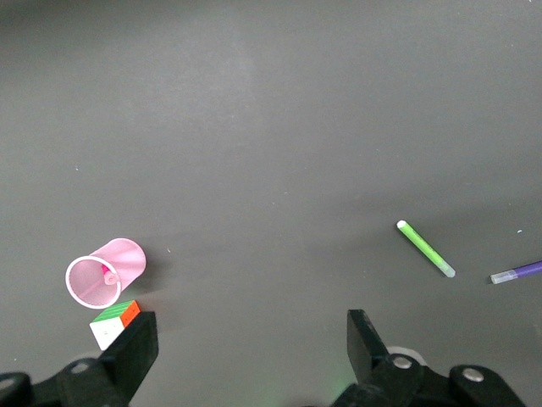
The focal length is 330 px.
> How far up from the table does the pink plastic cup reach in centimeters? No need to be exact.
11 cm.
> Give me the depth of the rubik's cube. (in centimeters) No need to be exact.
57 cm.
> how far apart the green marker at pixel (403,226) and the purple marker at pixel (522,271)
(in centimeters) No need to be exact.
21 cm.
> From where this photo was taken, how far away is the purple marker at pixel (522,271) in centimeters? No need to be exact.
54 cm.
